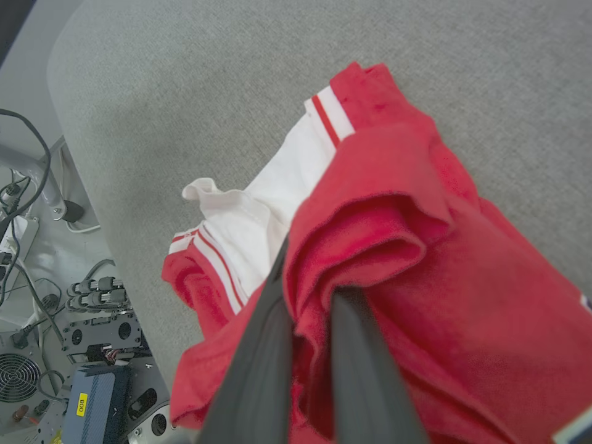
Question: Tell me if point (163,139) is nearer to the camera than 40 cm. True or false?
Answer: true

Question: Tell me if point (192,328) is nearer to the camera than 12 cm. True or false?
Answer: false

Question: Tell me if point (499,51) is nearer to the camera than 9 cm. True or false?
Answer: false

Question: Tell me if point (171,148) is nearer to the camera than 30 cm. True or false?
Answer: true

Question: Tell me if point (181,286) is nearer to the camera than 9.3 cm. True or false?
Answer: false

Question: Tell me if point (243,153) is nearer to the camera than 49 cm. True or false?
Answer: true

